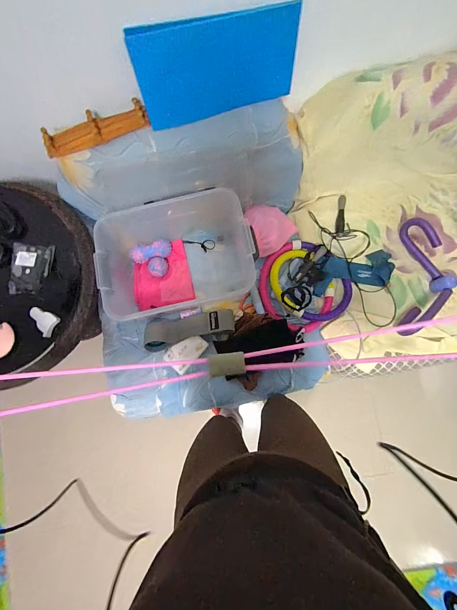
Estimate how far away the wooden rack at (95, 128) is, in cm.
79.9
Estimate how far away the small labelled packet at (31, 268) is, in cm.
84.2
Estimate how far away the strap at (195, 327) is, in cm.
99.8
